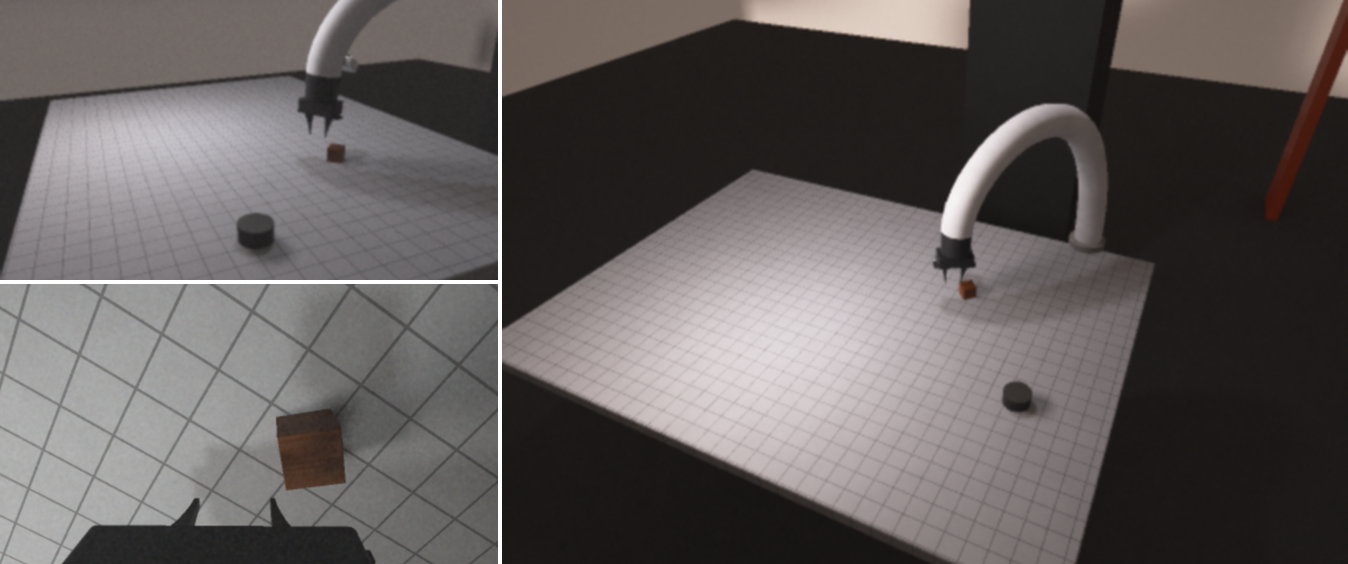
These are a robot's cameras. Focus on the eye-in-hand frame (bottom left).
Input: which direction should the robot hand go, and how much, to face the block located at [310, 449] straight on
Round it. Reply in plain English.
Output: The gripper is lined up with the block located at [310, 449] once it moves 4cm right and 2cm up.
